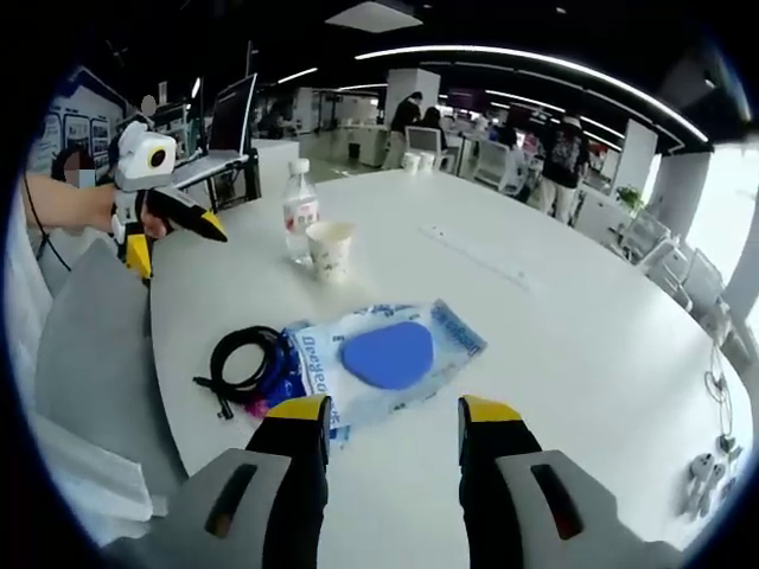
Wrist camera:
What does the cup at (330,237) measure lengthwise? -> Looks like 0.092 m.
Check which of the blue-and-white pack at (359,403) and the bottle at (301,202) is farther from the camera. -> The bottle.
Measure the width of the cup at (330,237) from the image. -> The cup at (330,237): about 0.057 m.
